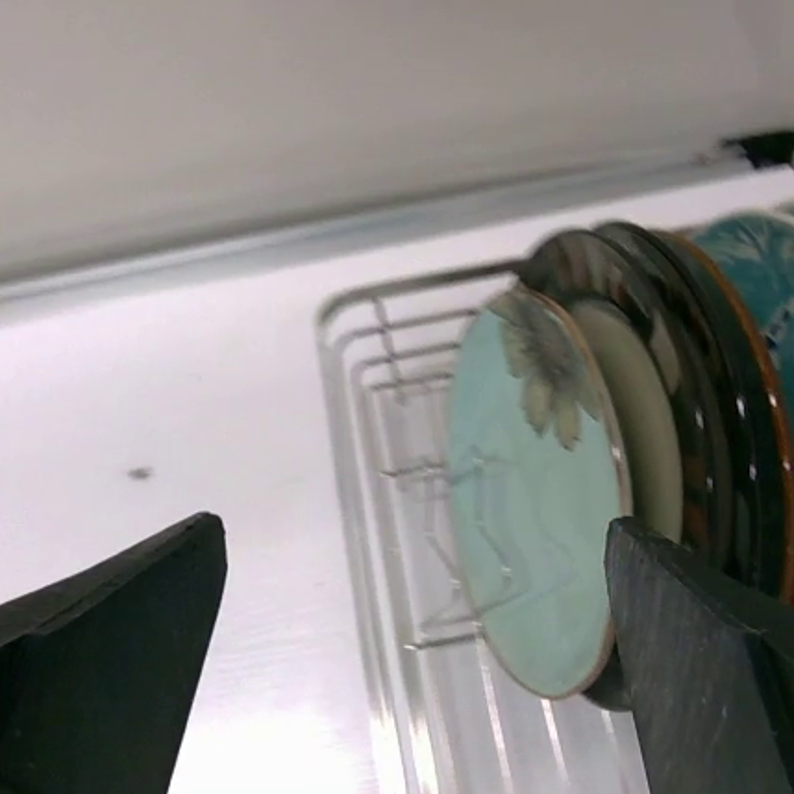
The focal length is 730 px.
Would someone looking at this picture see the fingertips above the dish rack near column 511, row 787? Yes.
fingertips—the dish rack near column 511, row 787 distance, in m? Close to 0.316 m.
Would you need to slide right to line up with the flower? yes
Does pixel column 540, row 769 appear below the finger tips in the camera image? Yes.
